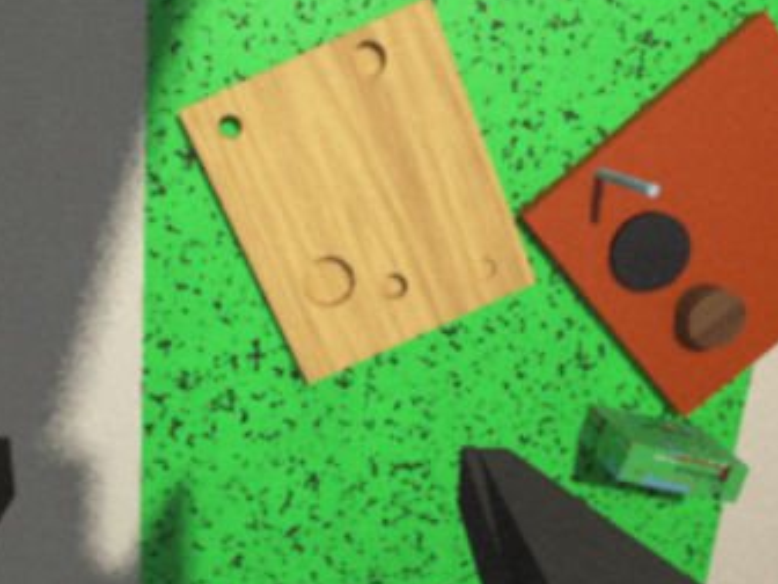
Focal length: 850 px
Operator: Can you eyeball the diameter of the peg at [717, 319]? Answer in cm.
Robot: roughly 3 cm
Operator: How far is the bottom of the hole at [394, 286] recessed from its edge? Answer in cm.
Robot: roughly 1 cm
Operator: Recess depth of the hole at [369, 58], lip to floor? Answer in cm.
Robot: roughly 1 cm
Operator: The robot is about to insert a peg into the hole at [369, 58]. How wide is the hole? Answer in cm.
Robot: roughly 2 cm
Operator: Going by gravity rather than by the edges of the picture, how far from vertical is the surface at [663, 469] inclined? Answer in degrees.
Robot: roughly 90°
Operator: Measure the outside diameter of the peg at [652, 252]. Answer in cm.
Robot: roughly 4 cm
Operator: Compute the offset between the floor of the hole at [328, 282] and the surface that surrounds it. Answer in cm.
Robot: roughly 1 cm
